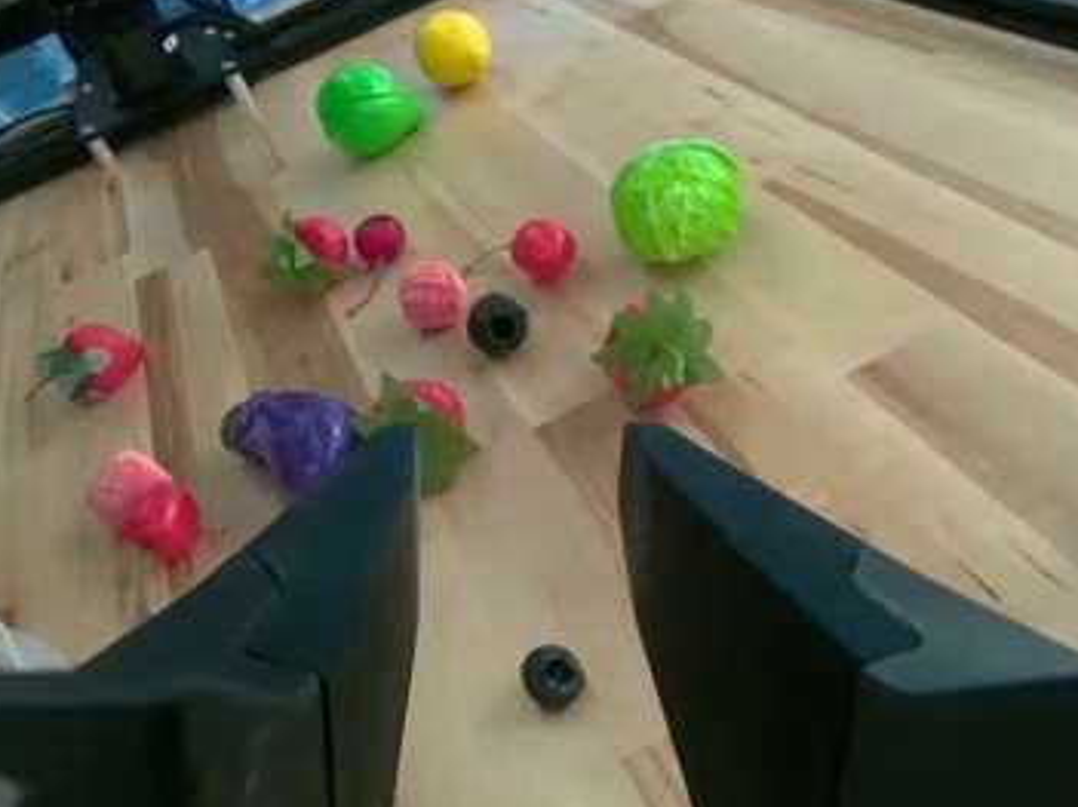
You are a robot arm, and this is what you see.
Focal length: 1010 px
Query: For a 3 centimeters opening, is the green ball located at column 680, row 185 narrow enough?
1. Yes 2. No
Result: 2
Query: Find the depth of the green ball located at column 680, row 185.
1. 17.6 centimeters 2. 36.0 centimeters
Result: 2
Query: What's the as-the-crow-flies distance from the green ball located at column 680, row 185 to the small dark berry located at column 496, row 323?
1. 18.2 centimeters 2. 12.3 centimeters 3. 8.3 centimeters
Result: 3
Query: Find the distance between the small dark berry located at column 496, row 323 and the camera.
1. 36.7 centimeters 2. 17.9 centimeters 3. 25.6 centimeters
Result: 1
